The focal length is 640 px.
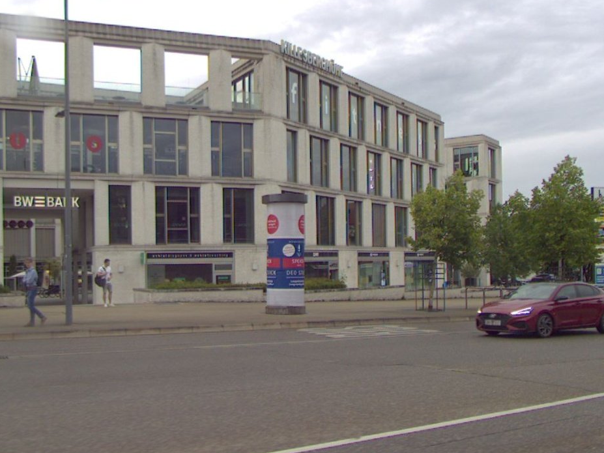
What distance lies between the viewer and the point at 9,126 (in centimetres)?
3402

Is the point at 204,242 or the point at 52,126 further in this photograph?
the point at 204,242

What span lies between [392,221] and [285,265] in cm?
3472

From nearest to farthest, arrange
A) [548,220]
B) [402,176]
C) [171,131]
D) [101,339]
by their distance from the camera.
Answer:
[101,339]
[548,220]
[171,131]
[402,176]

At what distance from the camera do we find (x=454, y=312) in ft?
78.4

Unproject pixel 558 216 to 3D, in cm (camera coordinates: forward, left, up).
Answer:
(3119, -1158, 40)

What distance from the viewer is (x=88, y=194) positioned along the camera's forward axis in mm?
39092

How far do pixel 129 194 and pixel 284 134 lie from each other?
11231mm

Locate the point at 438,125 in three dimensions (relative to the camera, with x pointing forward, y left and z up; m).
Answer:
(65.31, -13.12, 9.41)

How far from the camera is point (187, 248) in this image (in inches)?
1493

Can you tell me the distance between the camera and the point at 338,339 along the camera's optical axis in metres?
15.1

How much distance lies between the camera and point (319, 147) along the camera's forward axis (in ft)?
153

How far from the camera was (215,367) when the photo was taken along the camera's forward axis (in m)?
10.1

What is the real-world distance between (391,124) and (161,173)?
81.7 ft

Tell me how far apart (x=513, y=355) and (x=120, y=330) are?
10.0 m

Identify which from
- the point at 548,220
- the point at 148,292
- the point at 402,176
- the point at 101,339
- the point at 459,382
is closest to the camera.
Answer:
the point at 459,382

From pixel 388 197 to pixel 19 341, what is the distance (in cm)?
4361

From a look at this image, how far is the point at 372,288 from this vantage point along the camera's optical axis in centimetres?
3400

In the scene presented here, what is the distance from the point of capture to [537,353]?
12.2m

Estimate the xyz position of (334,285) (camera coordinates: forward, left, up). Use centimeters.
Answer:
(3170, -153, -280)

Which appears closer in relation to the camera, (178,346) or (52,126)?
(178,346)

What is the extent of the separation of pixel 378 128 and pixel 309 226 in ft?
47.1
